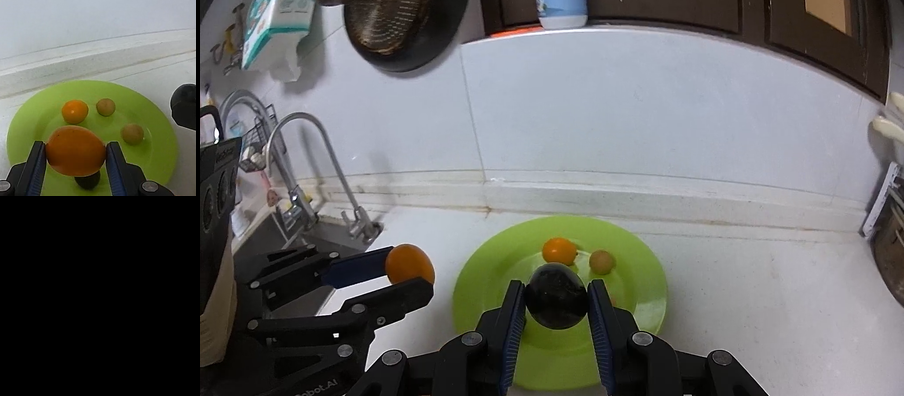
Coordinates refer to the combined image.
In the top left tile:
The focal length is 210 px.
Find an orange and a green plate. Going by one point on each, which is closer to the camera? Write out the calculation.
Orange: pixel (75, 151), depth ≈ 10.7 cm
Green plate: pixel (160, 152), depth ≈ 24.5 cm
Depths: 10.7 < 24.5
Closer to the camera: orange
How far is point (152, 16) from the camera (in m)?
0.393
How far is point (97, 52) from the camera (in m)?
0.375
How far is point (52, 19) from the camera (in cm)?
31.1
